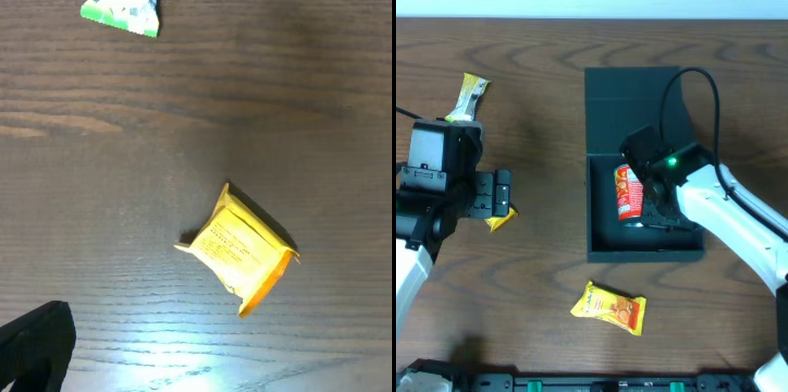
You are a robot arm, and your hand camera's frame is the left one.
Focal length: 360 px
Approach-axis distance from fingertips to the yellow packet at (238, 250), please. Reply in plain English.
Looking down the gripper's axis, the fingertips are behind the yellow packet at (238, 250) by 13.0 centimeters.
